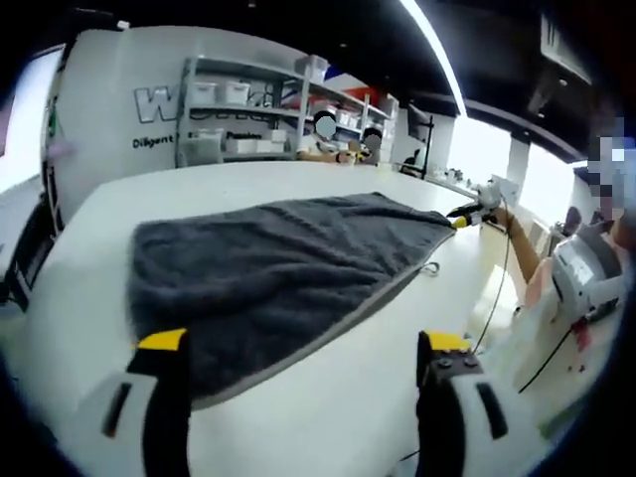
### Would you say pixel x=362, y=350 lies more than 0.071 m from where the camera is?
yes

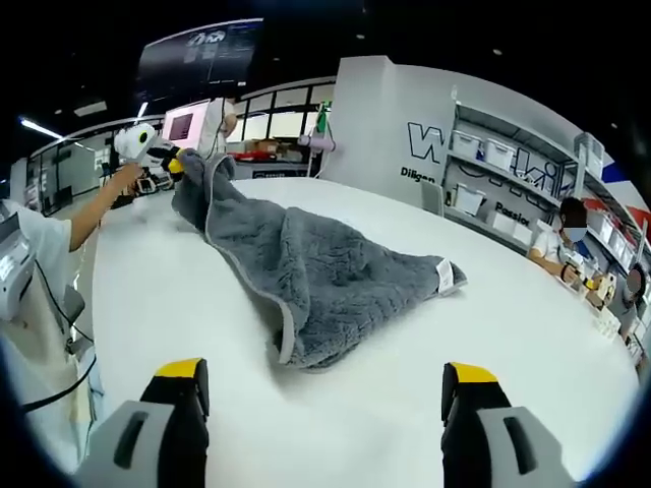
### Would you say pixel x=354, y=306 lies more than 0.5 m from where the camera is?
no

